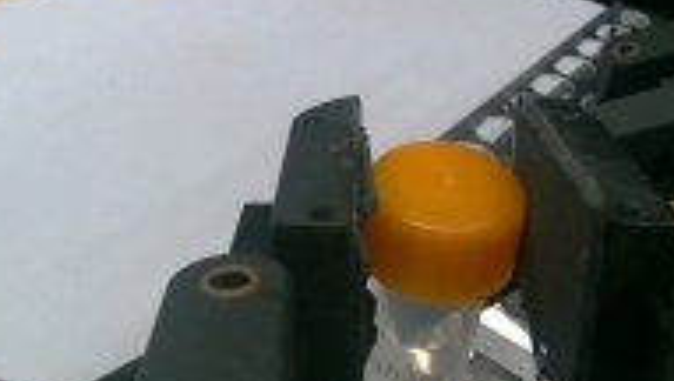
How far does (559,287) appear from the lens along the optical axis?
8.7 cm

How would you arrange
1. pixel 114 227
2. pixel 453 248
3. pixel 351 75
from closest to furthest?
pixel 453 248
pixel 114 227
pixel 351 75

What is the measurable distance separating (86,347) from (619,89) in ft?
0.707

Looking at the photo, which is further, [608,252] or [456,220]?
[456,220]

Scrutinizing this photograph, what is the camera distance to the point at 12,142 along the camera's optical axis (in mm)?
374

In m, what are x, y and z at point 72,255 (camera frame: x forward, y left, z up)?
(0.321, 0.109, -0.027)

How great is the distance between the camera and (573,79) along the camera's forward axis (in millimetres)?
323

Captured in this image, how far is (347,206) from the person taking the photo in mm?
82

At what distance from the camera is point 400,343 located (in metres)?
0.108

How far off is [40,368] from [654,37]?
0.758ft

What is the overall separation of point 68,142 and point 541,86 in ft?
0.741

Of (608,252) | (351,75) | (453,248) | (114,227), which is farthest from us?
(351,75)

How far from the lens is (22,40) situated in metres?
0.446

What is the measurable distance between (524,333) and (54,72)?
0.314m

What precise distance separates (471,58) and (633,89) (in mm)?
337

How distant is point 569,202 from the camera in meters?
0.085

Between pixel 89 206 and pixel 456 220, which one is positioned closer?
pixel 456 220

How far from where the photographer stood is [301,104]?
0.422 m

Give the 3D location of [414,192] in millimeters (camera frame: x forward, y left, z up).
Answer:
(103, -10, 0)

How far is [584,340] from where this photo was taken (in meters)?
0.080

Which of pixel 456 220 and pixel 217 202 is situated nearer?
pixel 456 220

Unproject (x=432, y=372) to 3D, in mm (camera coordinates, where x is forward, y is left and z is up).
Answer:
(112, -14, -26)
